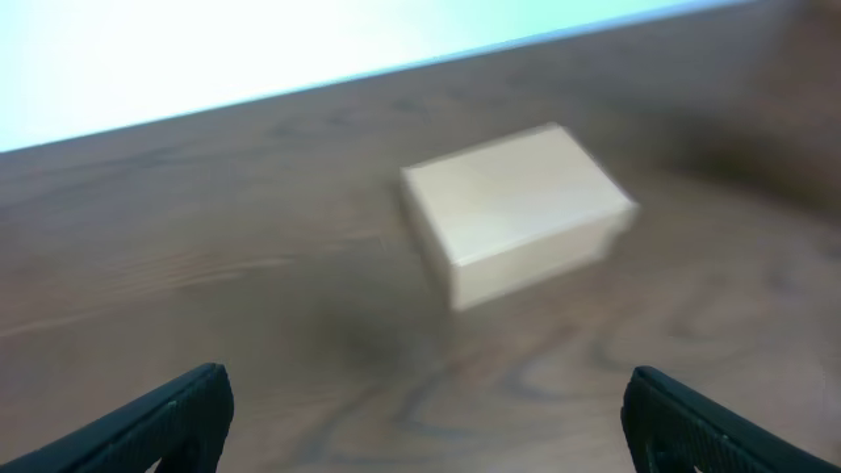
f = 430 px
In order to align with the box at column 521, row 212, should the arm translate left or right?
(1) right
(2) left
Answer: (1)
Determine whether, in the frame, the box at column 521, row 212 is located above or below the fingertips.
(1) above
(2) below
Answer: (1)
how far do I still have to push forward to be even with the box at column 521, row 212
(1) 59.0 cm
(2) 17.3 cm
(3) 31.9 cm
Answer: (3)
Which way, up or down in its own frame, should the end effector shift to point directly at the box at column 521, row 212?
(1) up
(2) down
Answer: (2)
